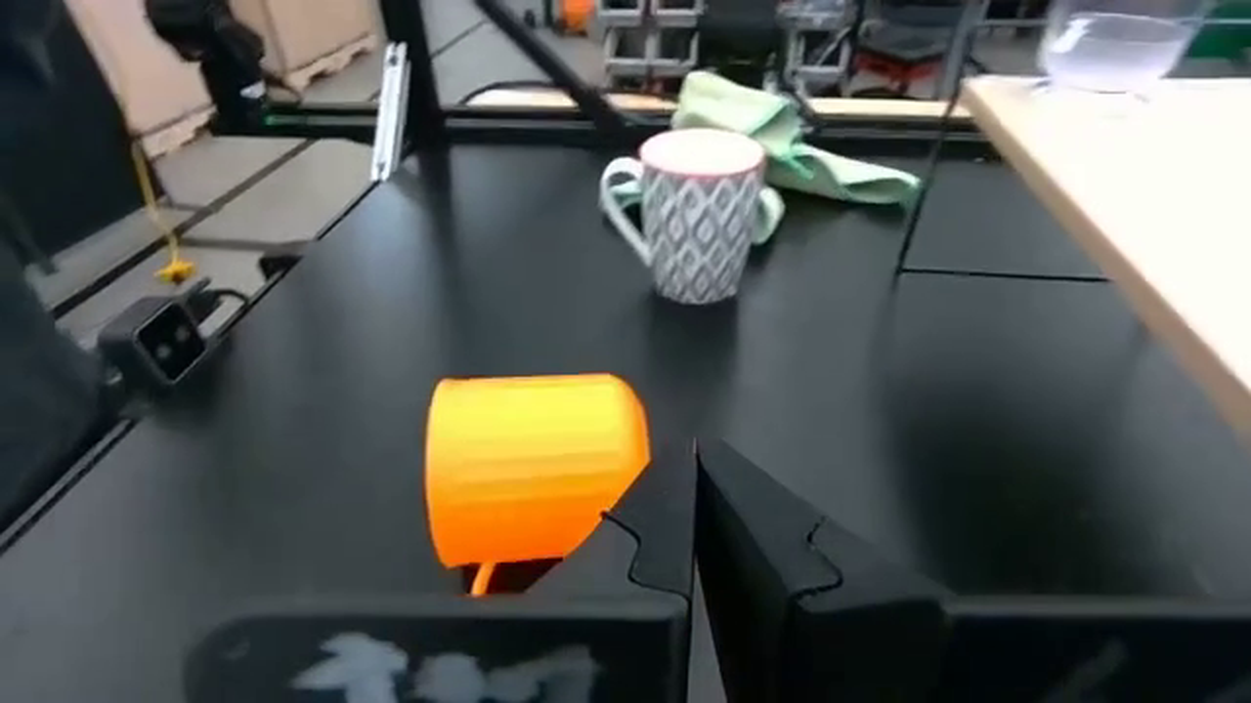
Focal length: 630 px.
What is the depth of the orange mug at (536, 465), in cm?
27.3
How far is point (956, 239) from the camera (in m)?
0.54
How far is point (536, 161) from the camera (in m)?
0.68
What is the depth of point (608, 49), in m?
2.27
